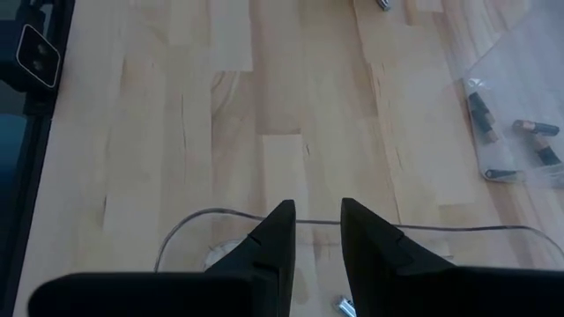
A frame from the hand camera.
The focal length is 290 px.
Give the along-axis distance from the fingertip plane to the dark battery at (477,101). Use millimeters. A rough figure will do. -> 252
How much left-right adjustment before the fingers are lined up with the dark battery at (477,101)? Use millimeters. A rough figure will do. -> right: 221
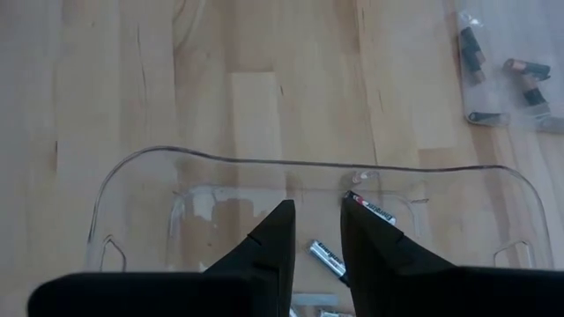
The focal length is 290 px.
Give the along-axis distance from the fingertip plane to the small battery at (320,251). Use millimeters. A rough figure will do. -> 98
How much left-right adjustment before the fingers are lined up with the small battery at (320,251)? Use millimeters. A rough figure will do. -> right: 18
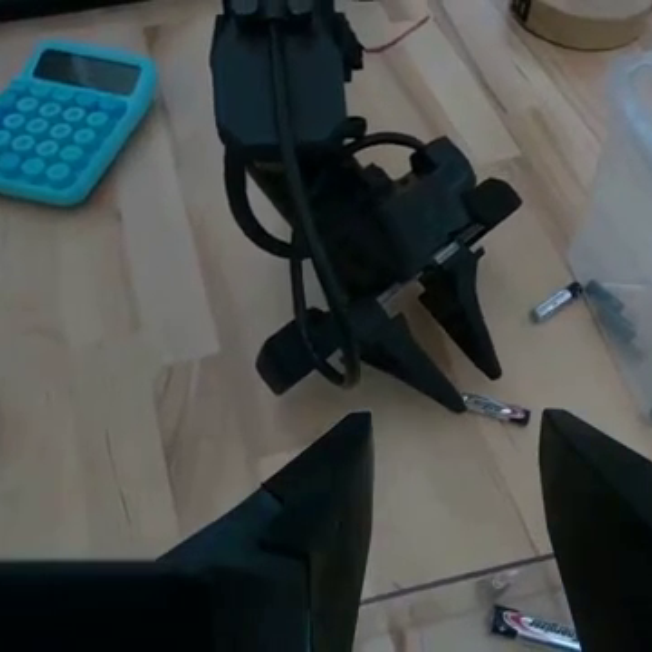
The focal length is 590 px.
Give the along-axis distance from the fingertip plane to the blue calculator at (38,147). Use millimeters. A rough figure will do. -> 348
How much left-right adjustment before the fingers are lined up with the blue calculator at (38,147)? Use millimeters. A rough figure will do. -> left: 269
